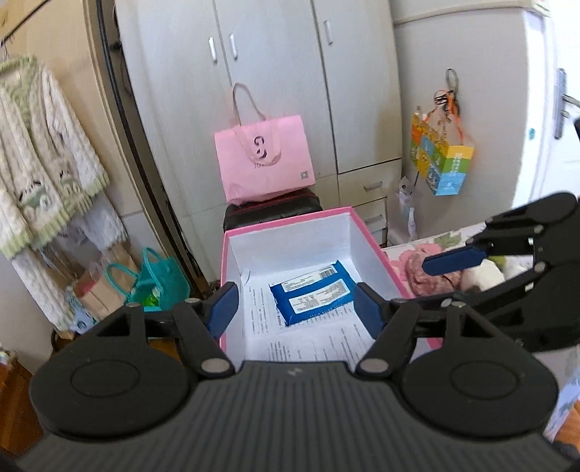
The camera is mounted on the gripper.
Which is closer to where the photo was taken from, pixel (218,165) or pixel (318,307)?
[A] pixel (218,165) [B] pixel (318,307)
B
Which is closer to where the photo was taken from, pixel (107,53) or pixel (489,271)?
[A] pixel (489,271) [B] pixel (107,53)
A
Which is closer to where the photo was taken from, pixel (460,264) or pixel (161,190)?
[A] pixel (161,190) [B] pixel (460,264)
B
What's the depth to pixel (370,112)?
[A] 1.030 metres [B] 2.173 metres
A
